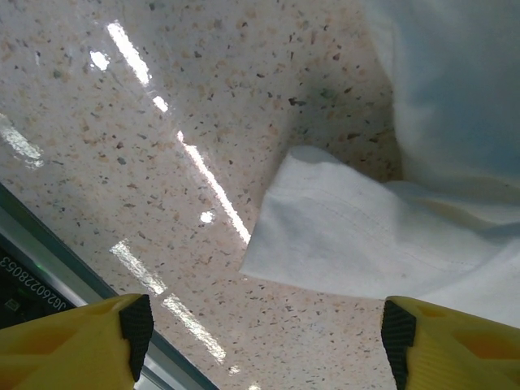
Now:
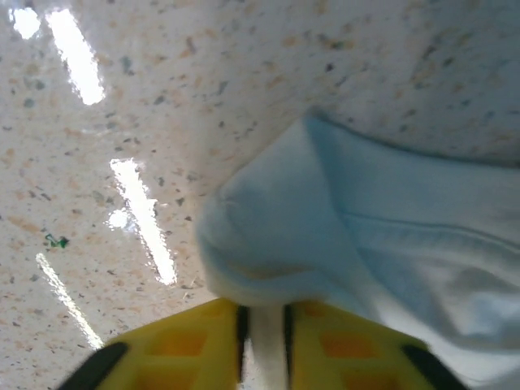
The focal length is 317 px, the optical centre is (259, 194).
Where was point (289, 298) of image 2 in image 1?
moved
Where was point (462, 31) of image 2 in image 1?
out of view
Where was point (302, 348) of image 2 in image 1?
on the gripper
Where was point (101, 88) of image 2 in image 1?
out of view
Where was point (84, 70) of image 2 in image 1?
out of view
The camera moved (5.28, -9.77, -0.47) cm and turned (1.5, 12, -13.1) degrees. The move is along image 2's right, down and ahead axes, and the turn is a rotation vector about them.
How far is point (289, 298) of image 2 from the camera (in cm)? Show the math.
Same point in image 1: it moved, so can't triangulate
Estimated depth ≈ 8.2 cm
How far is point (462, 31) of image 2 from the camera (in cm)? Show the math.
Same point in image 1: out of view, so can't triangulate
Estimated depth ≈ 6.2 cm
